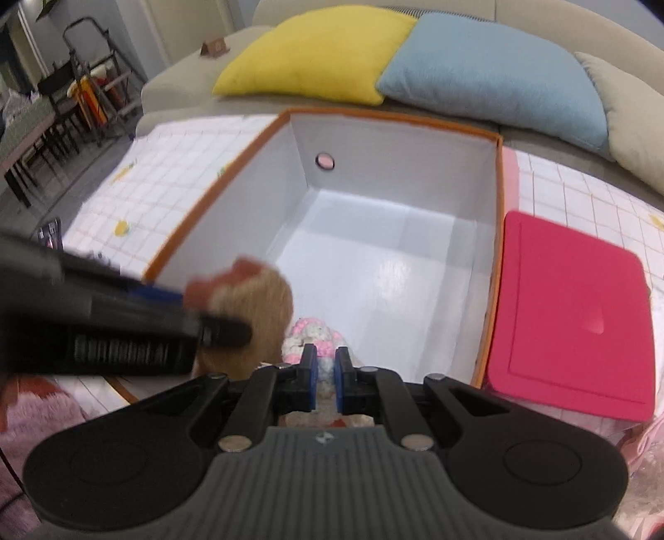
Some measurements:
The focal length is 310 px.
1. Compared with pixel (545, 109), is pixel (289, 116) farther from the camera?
no
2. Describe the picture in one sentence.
A black gripper is over a white bin with a brown rim, near a fuzzy brown item and a pink-and-white one, with a flat red lid-like piece to the right and a beige sofa with yellow, blue and beige cushions behind.
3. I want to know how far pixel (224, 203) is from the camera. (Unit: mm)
From the lens, pixel (224, 203) is about 241 millimeters away.
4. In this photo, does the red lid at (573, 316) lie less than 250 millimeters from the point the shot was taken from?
yes
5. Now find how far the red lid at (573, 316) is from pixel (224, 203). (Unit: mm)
The straight-line distance between pixel (224, 203) and the red lid at (573, 316) is 257 millimeters.
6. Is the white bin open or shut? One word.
Open
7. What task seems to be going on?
Handling soft toys at a bin
